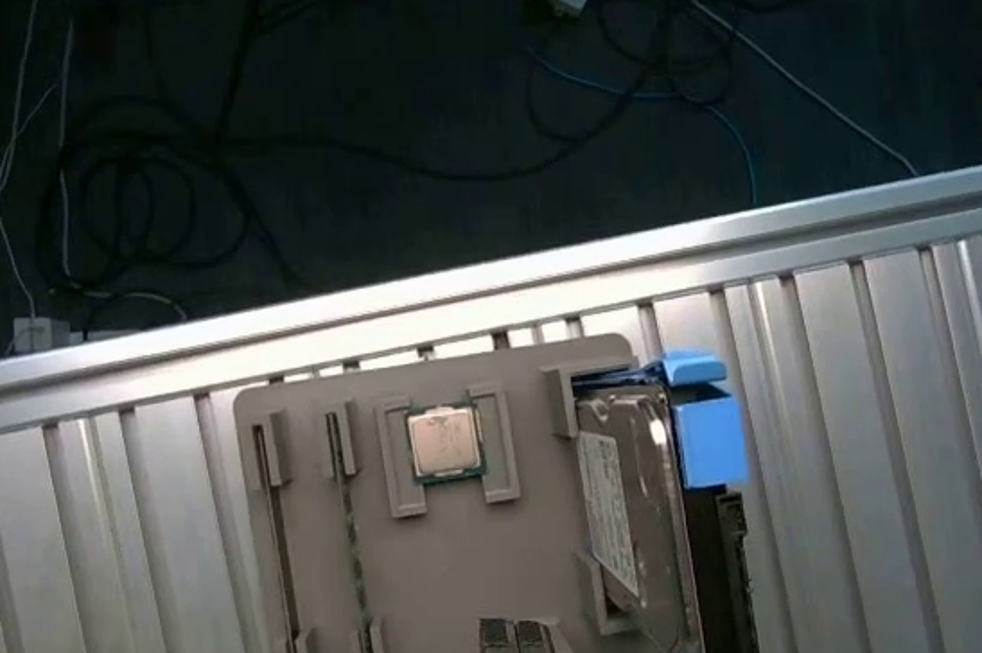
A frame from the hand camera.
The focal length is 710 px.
Question: Jaw opening for the processor chip near (446, 429)? Answer in m. Roughly is fine. Just the number.
Answer: 0.03

